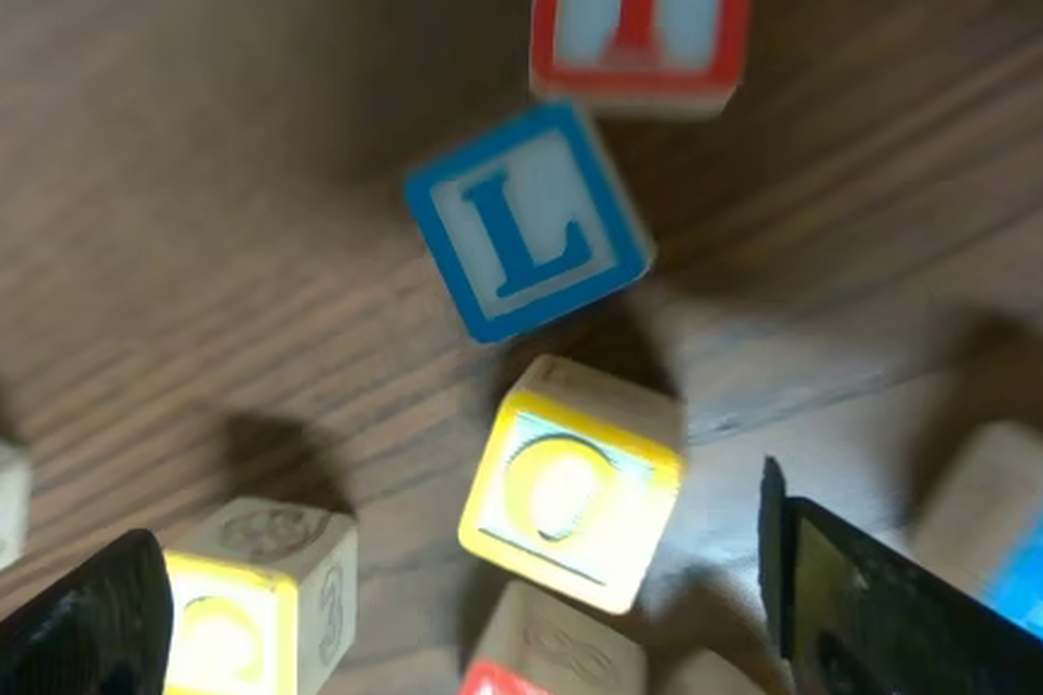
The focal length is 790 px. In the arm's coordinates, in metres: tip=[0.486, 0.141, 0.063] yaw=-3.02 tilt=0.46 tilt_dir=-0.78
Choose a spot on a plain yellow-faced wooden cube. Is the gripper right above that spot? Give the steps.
Plain yellow-faced wooden cube: at (578, 483)
Where the gripper would land: (507, 508)
Offset right in the image: about 0.011 m
Offset up in the image: about 0.006 m
Image right, in the arm's axes = (cos(yaw), sin(yaw)) = (cos(-3.02), sin(-3.02)) = (-0.993, -0.121)
Image up, in the arm's axes = (-sin(yaw), cos(yaw)) = (0.121, -0.993)
Move = offset right * image right + offset up * image up = 0.011 * (-0.993, -0.121) + 0.006 * (0.121, -0.993) = (-0.010, -0.007) m
Target = tip + move = (0.486, 0.141) + (-0.010, -0.007) = (0.476, 0.134) m
Distance to move = sqrt((-0.010)^2 + (-0.007)^2) = 0.012 m
Lined up (within 0.02 m)? 0.012 < 0.02, so yes
